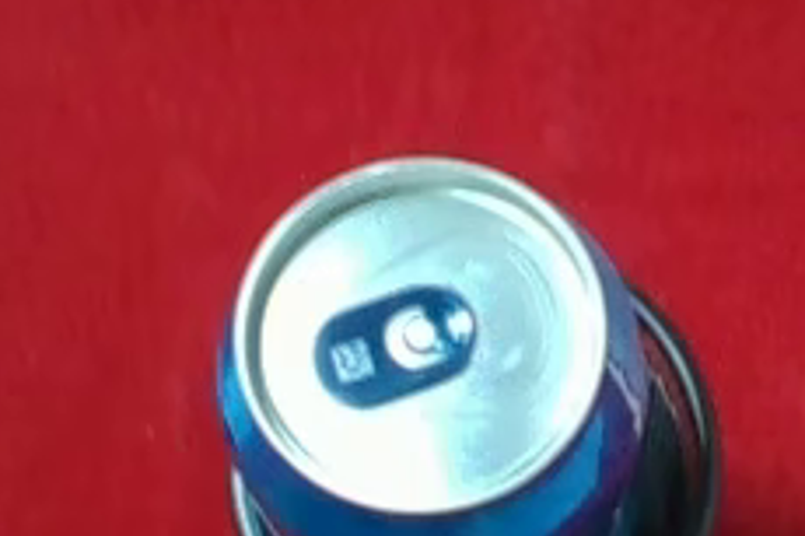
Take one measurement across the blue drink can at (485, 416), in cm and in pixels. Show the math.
Physical size ≈ 6.3 cm
Edge pixels: (221, 378), (641, 439)
Size in the image = √((641 − 221)² + (439 − 378)²) = 424 px
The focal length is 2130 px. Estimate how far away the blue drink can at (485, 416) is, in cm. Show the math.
Distance = focal length × physical size / size in the image = 2130 × 6.3 / 424 = 31.6 cm
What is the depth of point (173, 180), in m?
0.499
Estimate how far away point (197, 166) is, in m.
0.500
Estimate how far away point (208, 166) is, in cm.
50.0
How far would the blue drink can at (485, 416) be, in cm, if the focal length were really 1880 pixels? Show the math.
Distance = focal length × physical size / size in the image = 1880 × 6.3 / 424 = 27.9 cm
